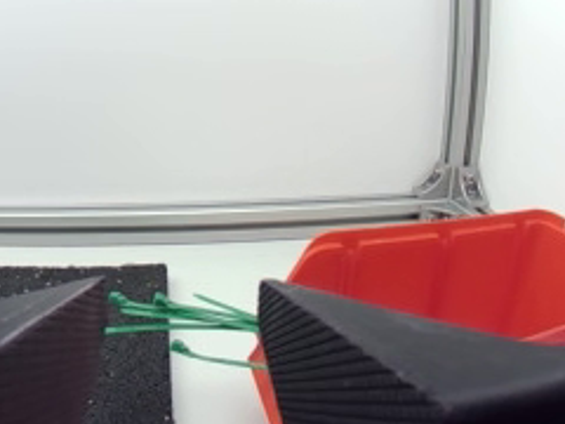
The surface at <394, 321> lies at roughly 80 millimeters from the camera.
Ranking the surface at <483, 250> and the surface at <359, 316> by depth, the farther comes out as the surface at <483, 250>.
The depth at the red box at <493, 283> is 379 millimeters.
The distance between the lens and the surface at <509, 64> is 564 millimeters.
Along the camera's viewing axis, the surface at <300, 305> is 91 millimeters out.
